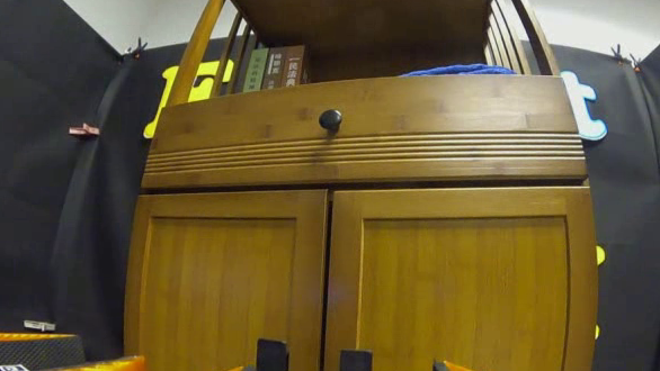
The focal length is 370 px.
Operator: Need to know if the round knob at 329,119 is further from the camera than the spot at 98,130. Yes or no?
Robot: no
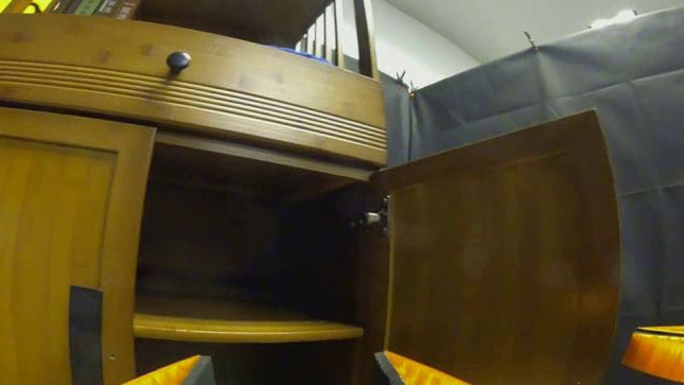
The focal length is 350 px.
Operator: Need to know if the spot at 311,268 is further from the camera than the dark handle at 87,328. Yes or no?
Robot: yes
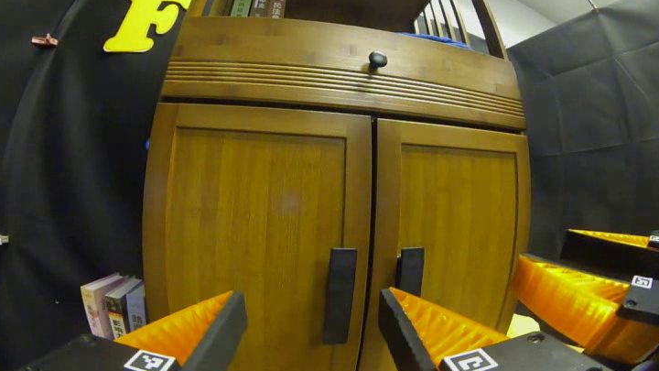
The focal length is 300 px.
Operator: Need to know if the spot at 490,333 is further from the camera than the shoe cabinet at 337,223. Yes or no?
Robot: no
